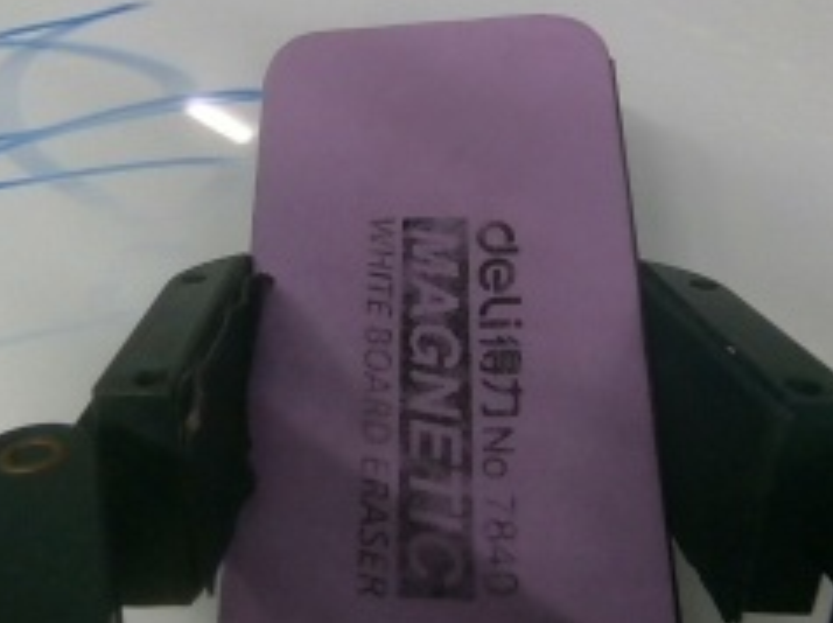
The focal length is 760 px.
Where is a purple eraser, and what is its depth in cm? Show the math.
Location: (449, 568)
Edge pixels: (257, 358), (642, 358)
Span in the image = 642 - 257 = 385 px
Real span: about 4.3 cm
Depth = focal length * real span / span in the image = 760 * 4.3 / 385 = 8.5 cm
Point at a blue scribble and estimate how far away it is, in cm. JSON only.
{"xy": [15, 141], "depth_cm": 14.6}
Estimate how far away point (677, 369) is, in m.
0.08
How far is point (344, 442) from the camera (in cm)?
8.3
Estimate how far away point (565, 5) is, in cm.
14.8
